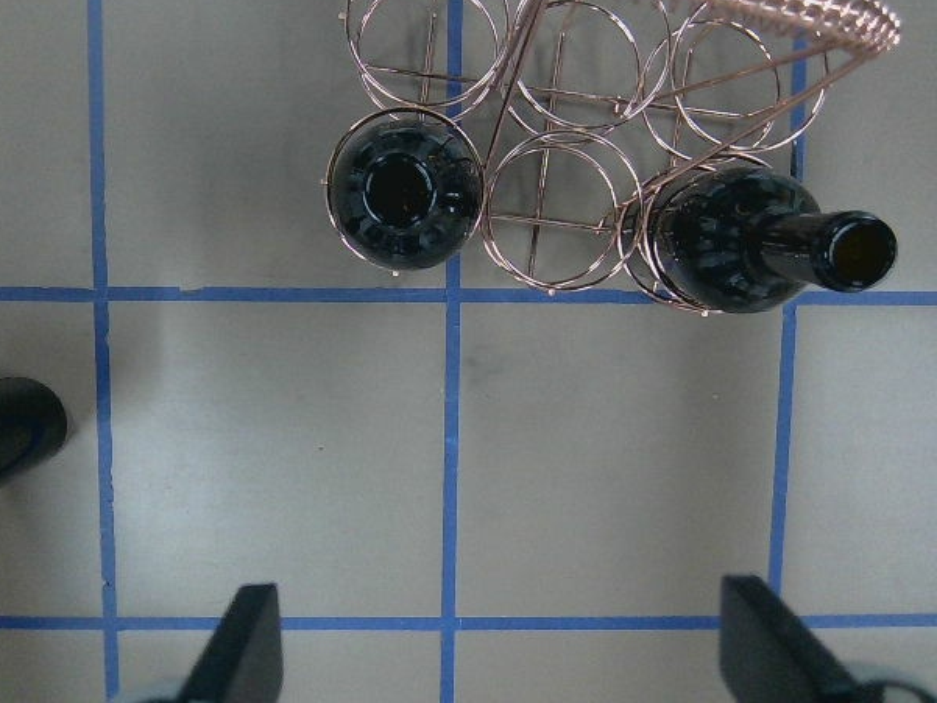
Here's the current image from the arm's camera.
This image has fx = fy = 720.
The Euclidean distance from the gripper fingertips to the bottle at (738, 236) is 23 centimeters.
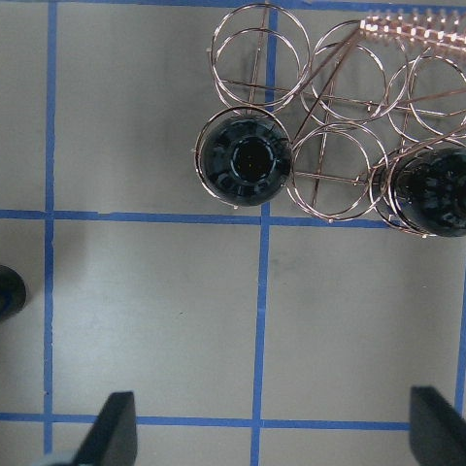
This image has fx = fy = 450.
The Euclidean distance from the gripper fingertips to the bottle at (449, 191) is 24 centimeters.
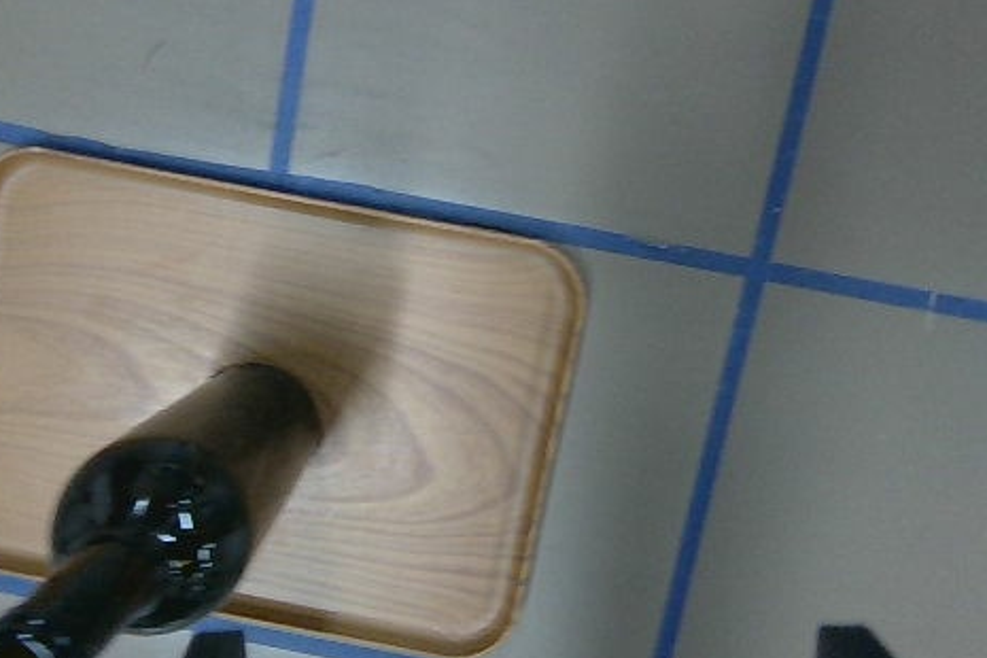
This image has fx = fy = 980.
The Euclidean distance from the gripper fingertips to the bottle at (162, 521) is 20 centimeters.
